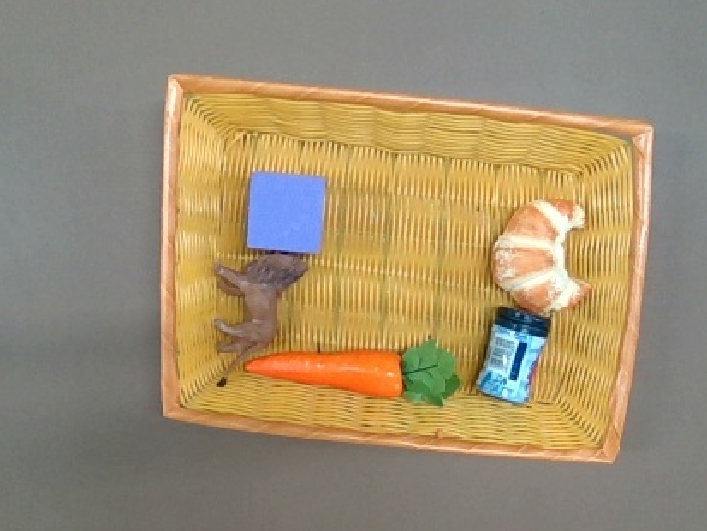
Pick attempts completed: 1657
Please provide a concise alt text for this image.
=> A yellow woven basket on a grey surface holds a toy lion, a purple block, a carrot, a croissant and a small blue container.
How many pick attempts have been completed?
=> A total of 1657 pick attempts have been completed.
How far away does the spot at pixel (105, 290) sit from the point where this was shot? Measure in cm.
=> 61.7 cm
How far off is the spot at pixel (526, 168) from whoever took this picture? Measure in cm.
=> 59.3 cm
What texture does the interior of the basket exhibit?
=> The interior of the basket has a woven, wicker-like texture.
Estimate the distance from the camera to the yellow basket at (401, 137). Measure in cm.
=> 57.5 cm
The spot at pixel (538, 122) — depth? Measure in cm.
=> 53.4 cm
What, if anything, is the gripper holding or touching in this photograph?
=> Nothing; no gripper is visible
